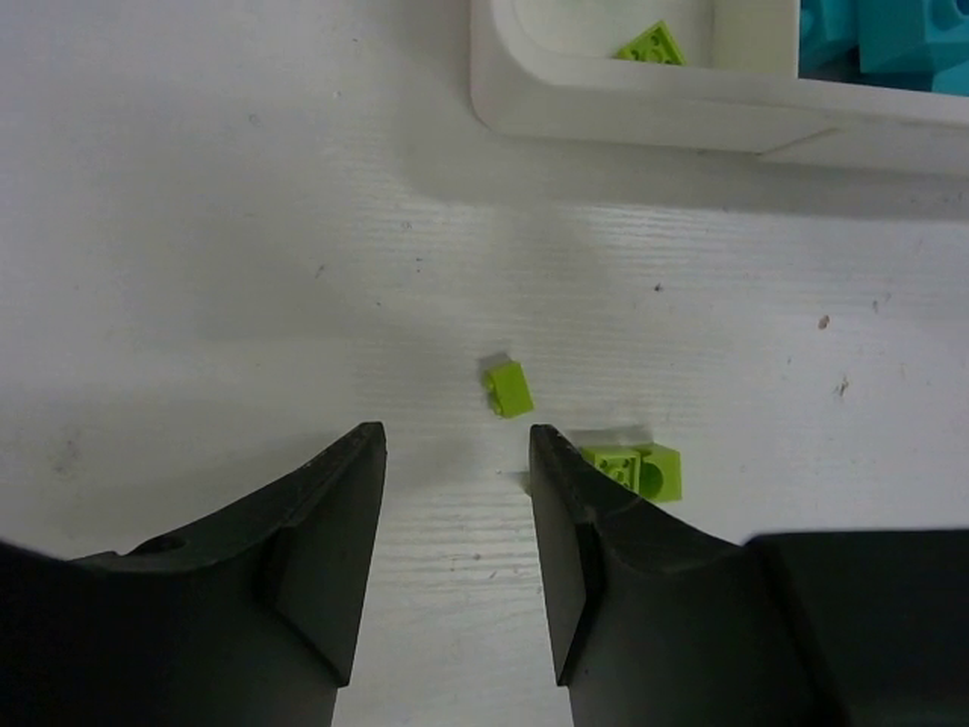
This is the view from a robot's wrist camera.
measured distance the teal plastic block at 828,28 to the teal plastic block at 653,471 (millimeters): 139
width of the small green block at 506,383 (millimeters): 12
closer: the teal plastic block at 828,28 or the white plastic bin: white plastic bin
